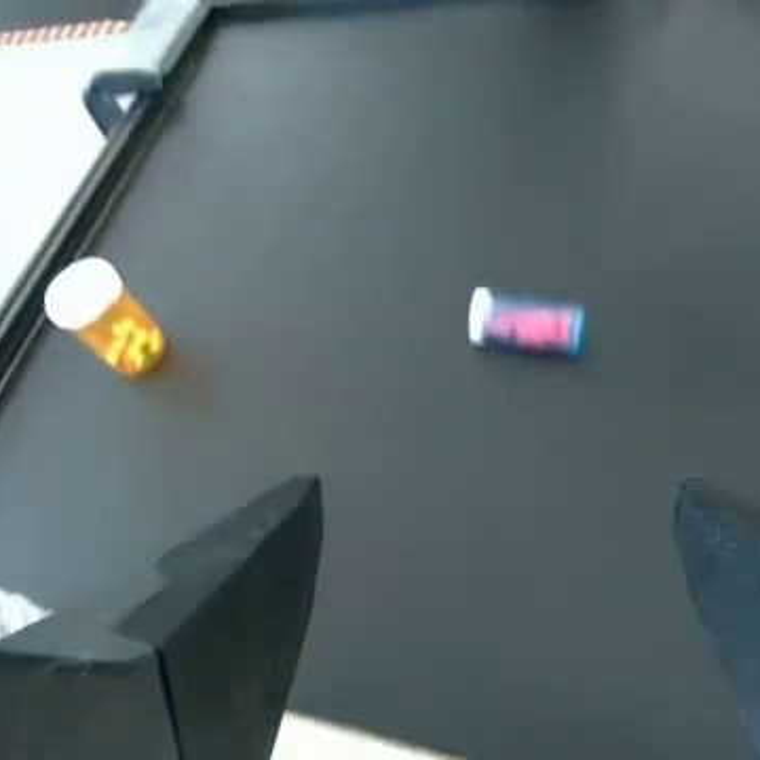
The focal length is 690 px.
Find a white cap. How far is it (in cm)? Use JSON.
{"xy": [83, 292], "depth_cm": 41.0}
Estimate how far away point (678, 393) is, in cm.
36.0
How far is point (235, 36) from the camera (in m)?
0.666
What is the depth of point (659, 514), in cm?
32.9
